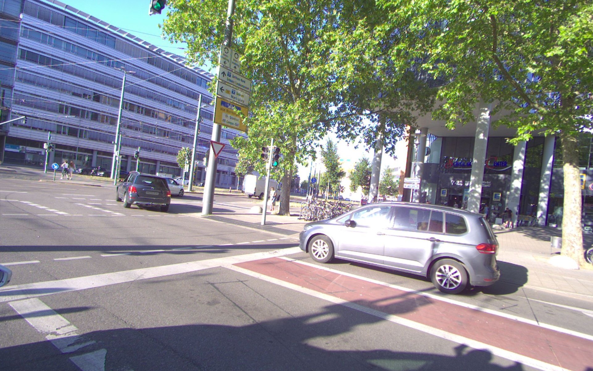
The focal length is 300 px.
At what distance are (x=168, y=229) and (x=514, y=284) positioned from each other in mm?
9658

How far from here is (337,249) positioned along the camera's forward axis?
279 inches

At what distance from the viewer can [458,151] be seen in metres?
39.1

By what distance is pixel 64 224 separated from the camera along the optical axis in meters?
8.11

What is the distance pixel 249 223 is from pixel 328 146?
2713 cm

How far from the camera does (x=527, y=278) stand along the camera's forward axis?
8.02 m

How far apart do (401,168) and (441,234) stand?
3487cm

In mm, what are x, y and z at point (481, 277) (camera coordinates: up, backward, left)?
(-1495, -5648, -3401)

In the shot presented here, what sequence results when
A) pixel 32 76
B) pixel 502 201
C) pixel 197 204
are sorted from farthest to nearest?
pixel 32 76 > pixel 502 201 > pixel 197 204

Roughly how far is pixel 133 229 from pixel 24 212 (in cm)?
363

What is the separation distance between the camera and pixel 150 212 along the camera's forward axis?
13320 mm

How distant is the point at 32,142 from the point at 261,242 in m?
58.2

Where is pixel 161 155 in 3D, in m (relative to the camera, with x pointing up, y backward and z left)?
(7.71, -64.00, 28.69)

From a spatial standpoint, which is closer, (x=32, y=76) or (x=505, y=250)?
(x=505, y=250)

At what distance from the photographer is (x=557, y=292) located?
7036 mm

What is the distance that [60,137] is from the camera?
164ft

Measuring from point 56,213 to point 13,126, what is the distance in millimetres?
51368

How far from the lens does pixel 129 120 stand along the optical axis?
58348 mm

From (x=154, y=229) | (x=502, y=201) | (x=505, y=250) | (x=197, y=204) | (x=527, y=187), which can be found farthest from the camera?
(x=527, y=187)

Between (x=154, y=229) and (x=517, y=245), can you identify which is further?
(x=517, y=245)

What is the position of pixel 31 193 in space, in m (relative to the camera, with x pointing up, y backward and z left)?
(0.02, -14.47, 12.67)

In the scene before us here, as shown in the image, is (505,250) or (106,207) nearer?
(505,250)

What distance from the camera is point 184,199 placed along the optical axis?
2331cm
